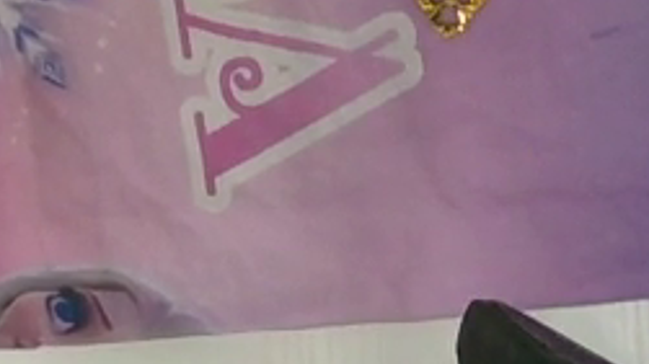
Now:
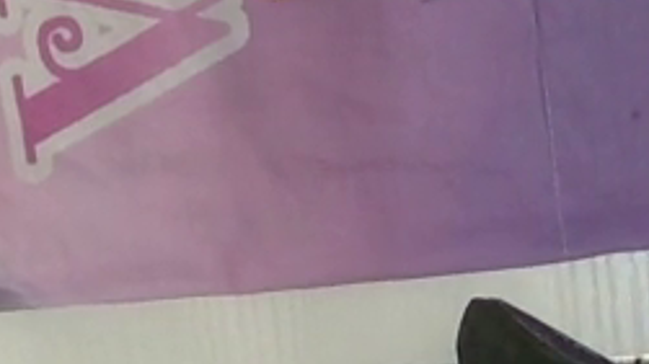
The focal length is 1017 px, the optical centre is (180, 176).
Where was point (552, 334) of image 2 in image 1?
on the gripper
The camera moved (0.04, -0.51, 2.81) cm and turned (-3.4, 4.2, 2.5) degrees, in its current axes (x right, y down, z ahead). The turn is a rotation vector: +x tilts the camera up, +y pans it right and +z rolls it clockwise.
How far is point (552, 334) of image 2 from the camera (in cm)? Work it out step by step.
Match in image 1: it moves with the camera, so can't triangulate
Estimated depth ~ 12.5 cm
